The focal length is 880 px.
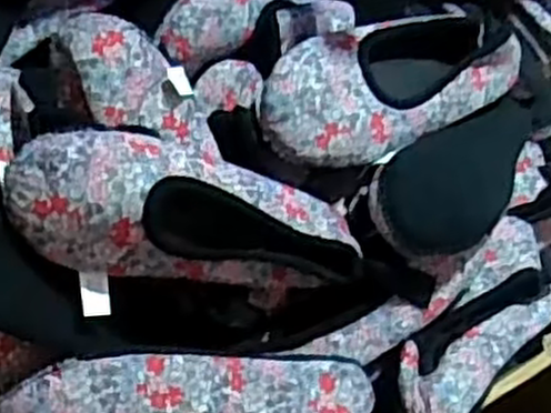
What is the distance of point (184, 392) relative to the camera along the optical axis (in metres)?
0.596

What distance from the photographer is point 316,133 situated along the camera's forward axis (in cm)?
67.3

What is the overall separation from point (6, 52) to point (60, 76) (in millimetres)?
165

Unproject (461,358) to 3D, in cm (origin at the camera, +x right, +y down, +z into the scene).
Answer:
(14.3, 11.7, 66.4)

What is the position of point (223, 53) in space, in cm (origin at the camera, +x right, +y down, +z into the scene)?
(-4.0, -12.0, 71.0)

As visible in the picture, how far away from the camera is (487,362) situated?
0.658 meters

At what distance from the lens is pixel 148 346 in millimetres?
620

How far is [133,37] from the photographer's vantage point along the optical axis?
63.8 centimetres

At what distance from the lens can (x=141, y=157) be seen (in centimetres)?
58.2

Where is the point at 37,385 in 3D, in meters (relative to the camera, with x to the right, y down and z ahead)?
(-0.157, 0.119, 0.579)

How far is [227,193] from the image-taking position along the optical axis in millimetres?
607

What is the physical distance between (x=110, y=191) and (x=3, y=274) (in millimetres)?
88

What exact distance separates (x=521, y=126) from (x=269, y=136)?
10.60 inches

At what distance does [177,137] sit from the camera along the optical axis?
642mm

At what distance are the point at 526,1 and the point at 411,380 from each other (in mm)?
488

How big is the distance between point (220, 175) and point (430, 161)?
0.578 feet

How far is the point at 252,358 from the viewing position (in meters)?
0.617

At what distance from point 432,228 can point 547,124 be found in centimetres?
31.4
